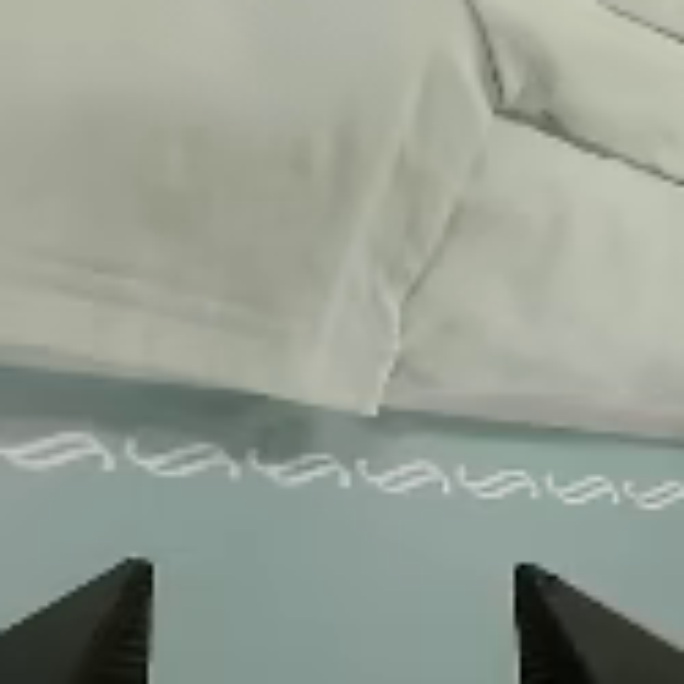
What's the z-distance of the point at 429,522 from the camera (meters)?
0.362 m.

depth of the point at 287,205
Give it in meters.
0.344 m.

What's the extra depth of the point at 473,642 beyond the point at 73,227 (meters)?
0.058 m.

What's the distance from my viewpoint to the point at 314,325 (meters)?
0.346 m.

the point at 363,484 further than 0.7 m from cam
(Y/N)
N.

